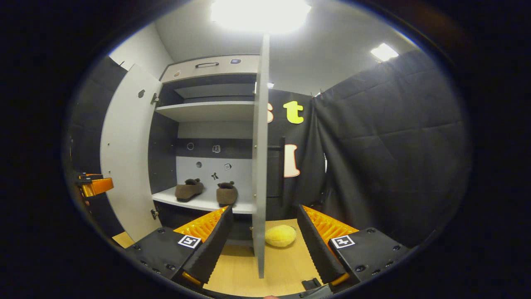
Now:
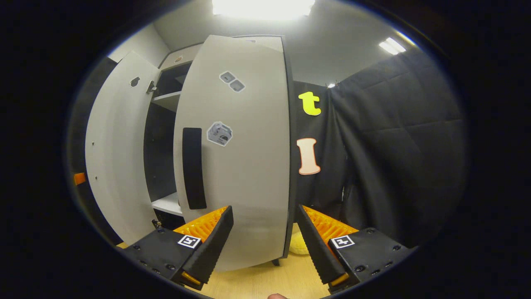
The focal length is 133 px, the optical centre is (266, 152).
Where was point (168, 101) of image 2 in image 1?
[170, 112]
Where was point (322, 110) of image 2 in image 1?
[305, 119]
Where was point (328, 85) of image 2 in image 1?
[314, 94]
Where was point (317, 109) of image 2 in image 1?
[300, 117]
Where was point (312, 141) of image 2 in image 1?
[294, 147]
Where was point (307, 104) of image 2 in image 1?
[290, 113]
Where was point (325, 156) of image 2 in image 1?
[305, 160]
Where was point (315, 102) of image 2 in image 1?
[299, 111]
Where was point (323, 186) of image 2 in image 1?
[303, 188]
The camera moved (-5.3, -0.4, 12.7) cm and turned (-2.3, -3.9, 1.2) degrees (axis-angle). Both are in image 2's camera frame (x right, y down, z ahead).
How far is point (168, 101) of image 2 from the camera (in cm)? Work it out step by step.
In image 1: (170, 112)
Lens distortion: too large to triangulate
Depth by eye ≈ 39.5 cm
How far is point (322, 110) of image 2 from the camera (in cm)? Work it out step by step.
In image 1: (305, 119)
Lens distortion: too large to triangulate
Depth by eye ≈ 113.0 cm
